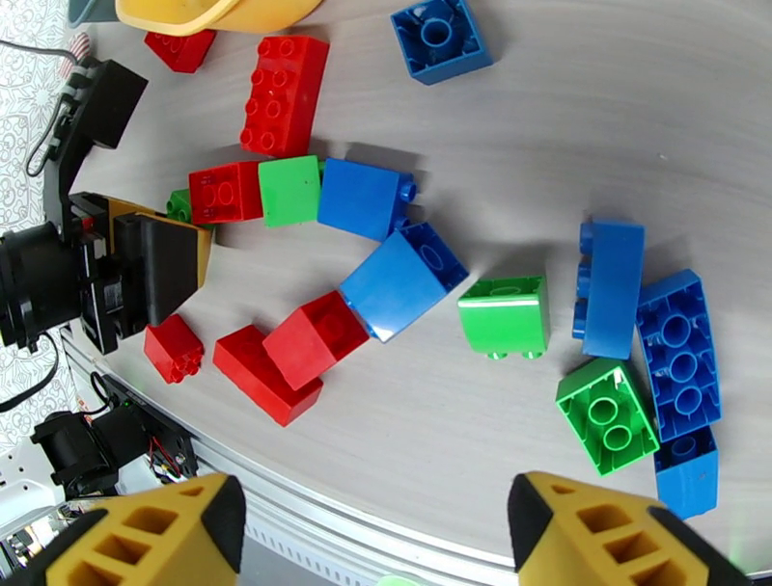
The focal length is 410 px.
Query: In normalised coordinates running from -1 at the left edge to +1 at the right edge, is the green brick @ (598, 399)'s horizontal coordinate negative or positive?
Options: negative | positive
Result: positive
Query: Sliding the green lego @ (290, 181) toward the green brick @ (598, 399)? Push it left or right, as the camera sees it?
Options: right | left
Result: right
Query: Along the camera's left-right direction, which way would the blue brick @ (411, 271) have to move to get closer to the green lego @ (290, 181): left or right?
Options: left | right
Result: left
